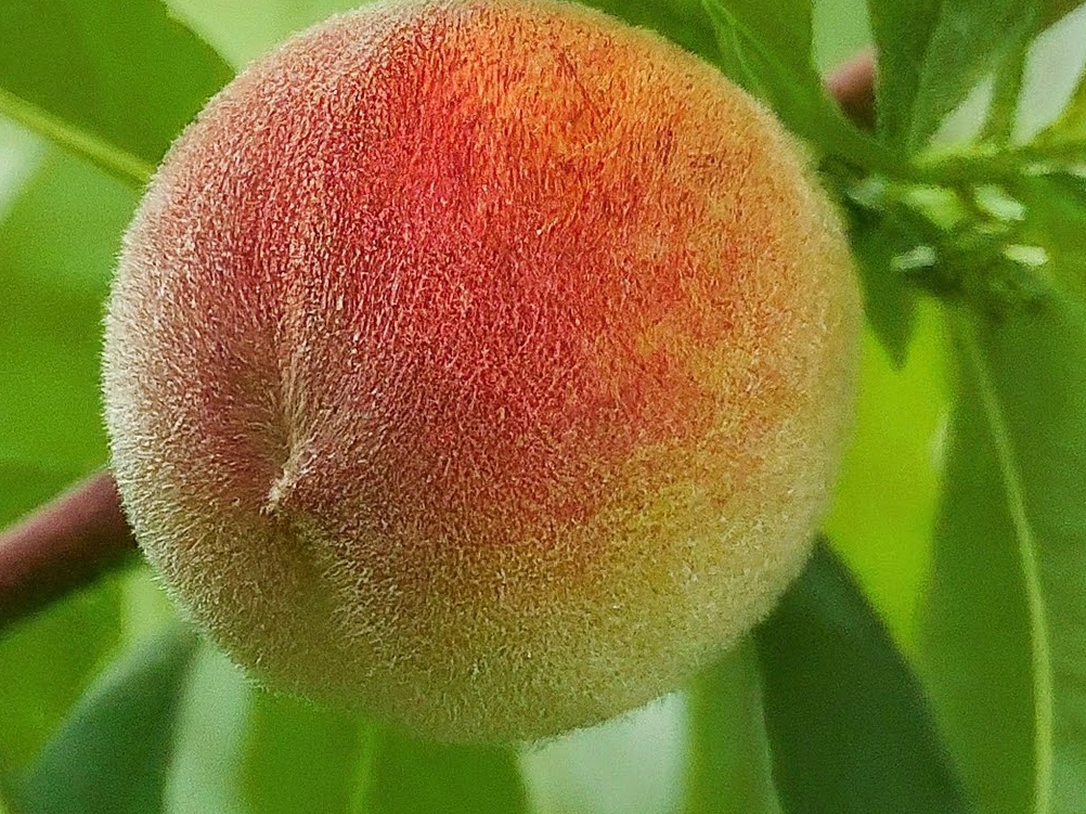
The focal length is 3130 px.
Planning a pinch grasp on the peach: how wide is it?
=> ~5.9 centimetres
